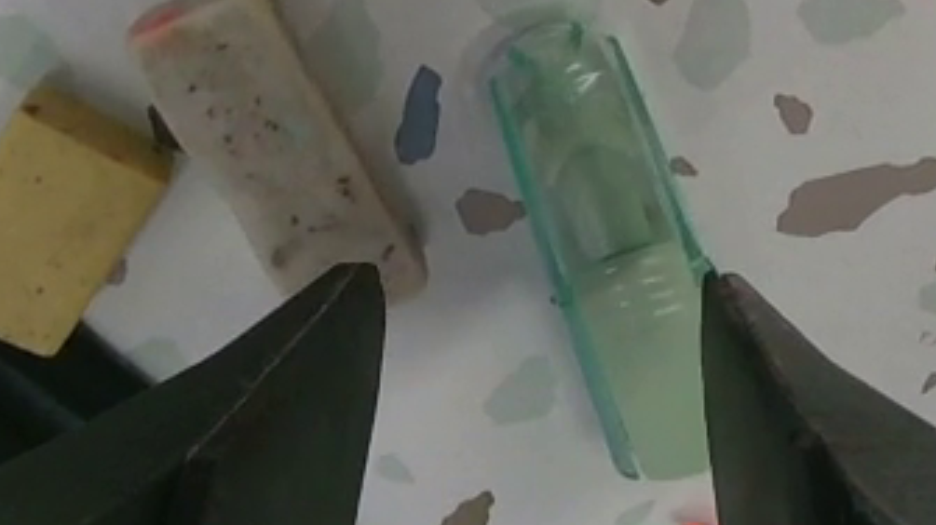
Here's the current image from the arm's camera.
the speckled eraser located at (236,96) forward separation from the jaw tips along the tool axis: 20 millimetres.
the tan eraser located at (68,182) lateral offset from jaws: Left 64 millimetres.
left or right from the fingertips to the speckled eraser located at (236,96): Left.
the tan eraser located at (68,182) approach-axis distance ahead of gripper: 11 millimetres.
